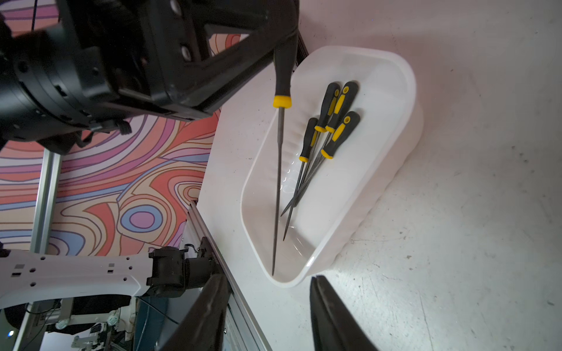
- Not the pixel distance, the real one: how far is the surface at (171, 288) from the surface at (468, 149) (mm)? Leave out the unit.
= 501
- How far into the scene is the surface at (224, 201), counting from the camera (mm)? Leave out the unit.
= 513
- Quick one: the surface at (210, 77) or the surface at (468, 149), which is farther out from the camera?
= surface at (468, 149)
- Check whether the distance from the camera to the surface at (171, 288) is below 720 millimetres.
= Yes
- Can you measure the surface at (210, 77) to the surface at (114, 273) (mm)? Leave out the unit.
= 400
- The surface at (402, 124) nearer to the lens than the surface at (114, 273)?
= Yes
